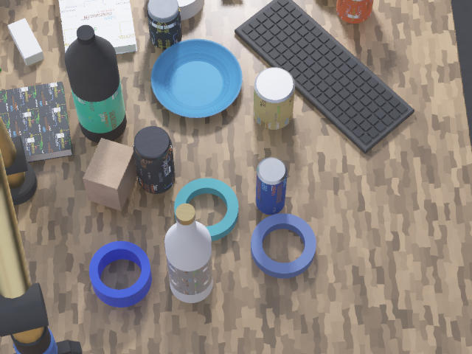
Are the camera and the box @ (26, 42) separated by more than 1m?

yes

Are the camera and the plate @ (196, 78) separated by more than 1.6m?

yes

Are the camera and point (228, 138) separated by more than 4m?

no

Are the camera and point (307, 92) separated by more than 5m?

no

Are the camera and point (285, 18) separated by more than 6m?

no

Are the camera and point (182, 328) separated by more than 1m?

yes

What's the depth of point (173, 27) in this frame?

about 2.34m

